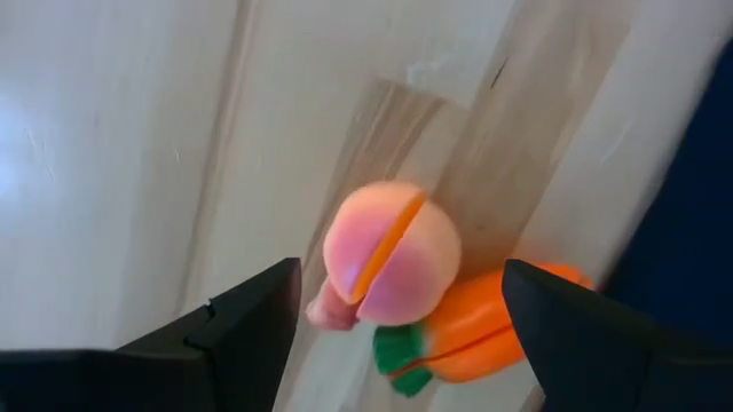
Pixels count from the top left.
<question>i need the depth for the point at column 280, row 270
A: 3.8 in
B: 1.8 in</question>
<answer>A: 3.8 in</answer>
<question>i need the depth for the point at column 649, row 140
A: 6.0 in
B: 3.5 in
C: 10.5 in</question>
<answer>A: 6.0 in</answer>
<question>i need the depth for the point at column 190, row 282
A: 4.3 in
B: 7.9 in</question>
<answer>B: 7.9 in</answer>
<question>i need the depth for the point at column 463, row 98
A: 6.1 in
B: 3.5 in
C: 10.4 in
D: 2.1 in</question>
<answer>A: 6.1 in</answer>
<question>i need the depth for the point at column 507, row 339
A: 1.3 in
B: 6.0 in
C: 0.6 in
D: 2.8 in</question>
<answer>B: 6.0 in</answer>
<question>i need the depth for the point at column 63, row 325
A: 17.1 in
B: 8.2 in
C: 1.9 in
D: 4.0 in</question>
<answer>B: 8.2 in</answer>
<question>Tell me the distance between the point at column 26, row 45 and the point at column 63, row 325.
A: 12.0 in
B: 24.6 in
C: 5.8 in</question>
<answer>C: 5.8 in</answer>
